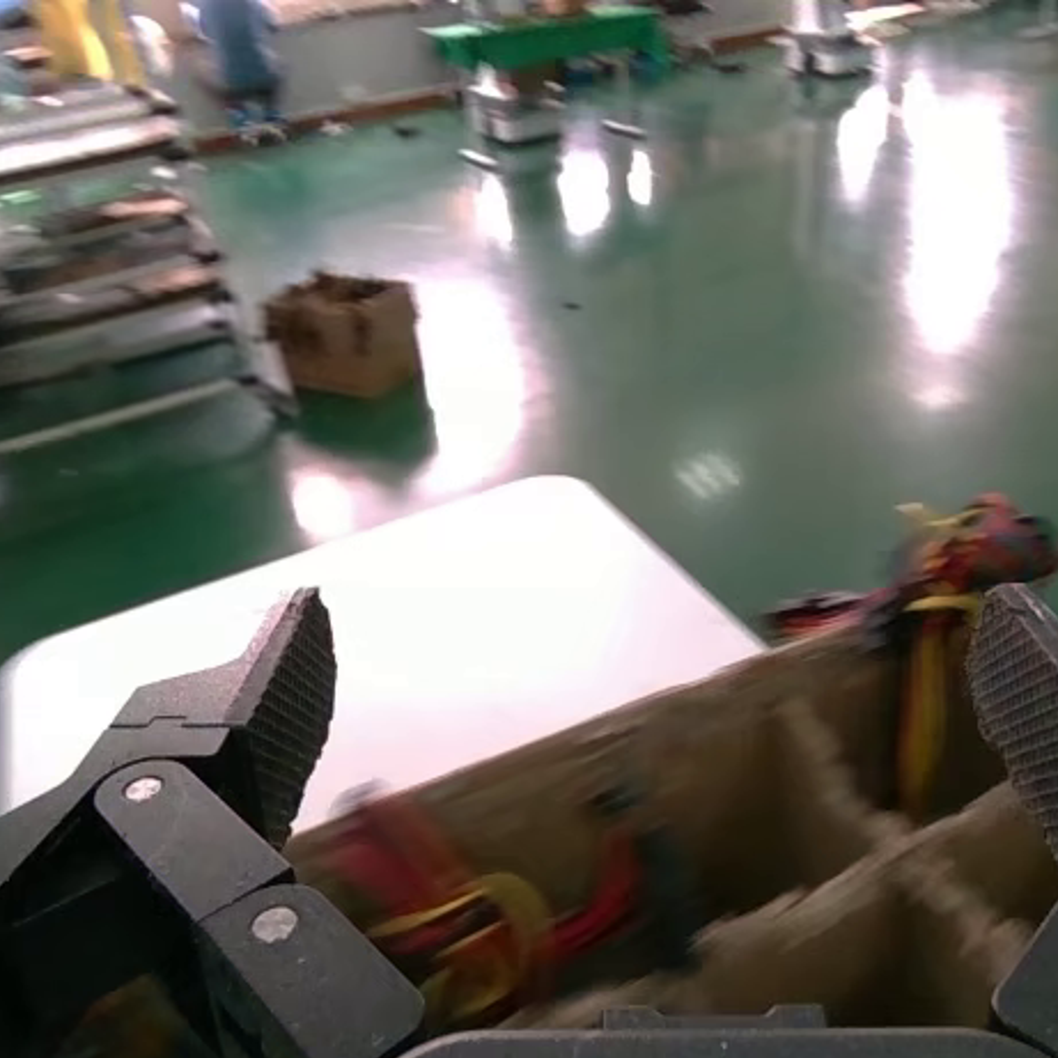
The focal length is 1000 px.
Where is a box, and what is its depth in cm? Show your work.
Pixel: (340, 320)
Edges: (267, 333), (414, 333)
Apparent size = 414 − 267 = 147 px
Actual size ≈ 43.1 cm
Distance = focal length × actual size / apparent size = 1000 × 43.1 / 147 = 293.2 cm
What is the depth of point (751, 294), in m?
3.415
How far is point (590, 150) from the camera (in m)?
5.336
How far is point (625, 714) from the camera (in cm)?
37.4
